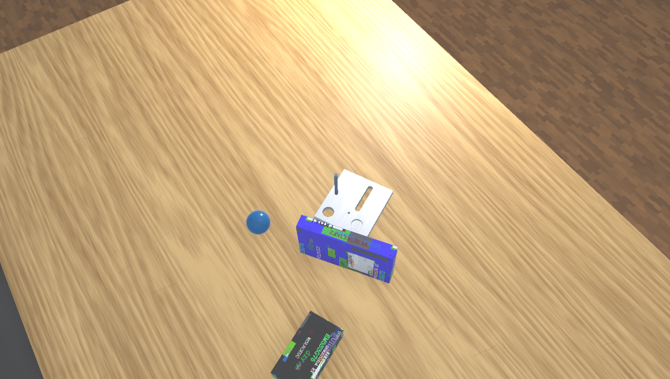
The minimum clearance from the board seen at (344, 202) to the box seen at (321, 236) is 32 millimeters.
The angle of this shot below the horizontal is 59 deg.
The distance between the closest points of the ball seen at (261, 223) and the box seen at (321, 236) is 61 millimeters.
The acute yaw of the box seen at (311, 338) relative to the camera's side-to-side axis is 59 deg.
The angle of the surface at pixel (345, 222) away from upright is 90 deg.
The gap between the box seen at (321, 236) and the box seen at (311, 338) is 92 millimeters.
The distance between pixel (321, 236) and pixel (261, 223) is 125 millimeters.
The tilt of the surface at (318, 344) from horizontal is 0 deg.
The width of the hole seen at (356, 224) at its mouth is 19 millimeters.
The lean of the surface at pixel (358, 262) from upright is 0 deg.
